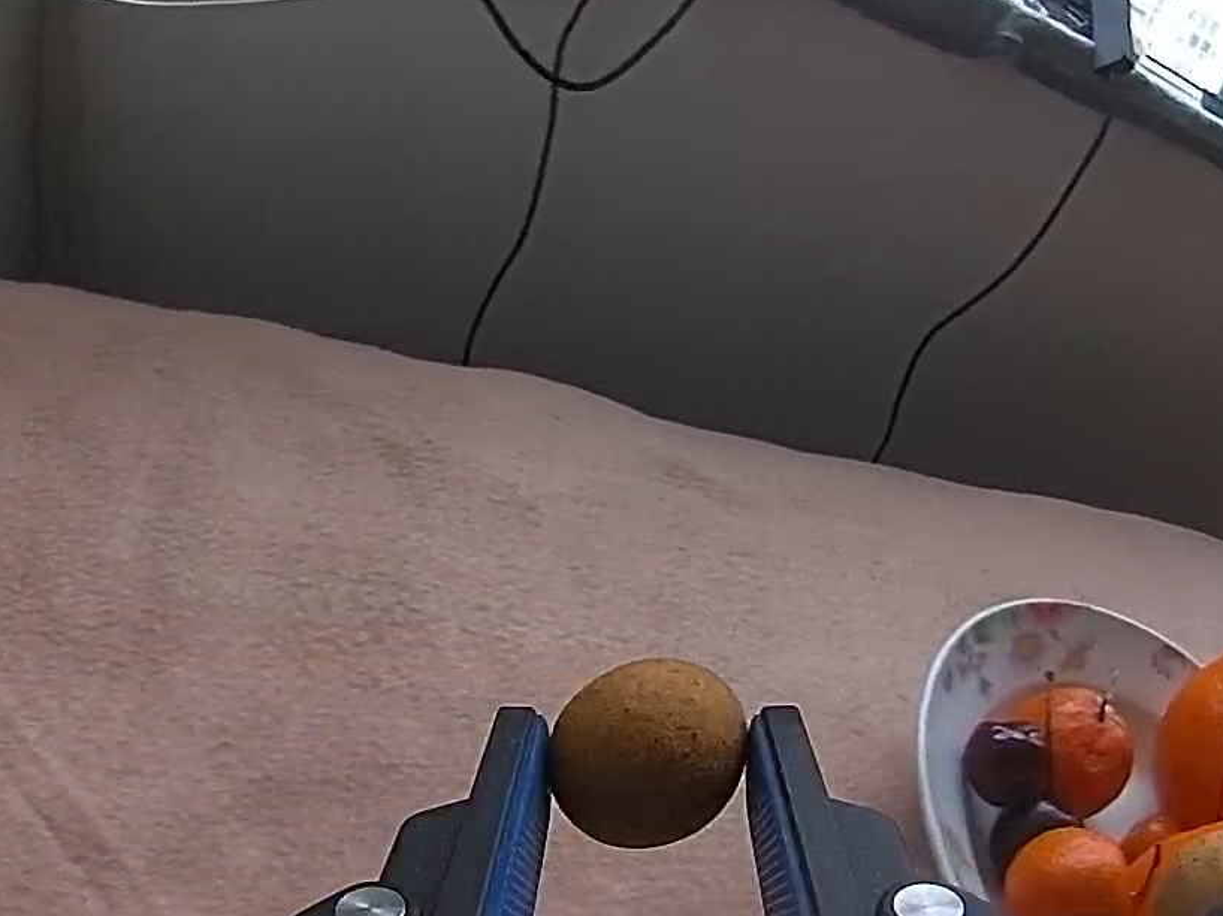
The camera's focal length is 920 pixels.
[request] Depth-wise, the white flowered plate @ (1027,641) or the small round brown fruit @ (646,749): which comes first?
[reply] The small round brown fruit, it seems.
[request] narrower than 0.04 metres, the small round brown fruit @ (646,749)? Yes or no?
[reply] Yes
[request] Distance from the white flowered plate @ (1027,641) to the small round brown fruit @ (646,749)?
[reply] Approximately 21.0 centimetres.
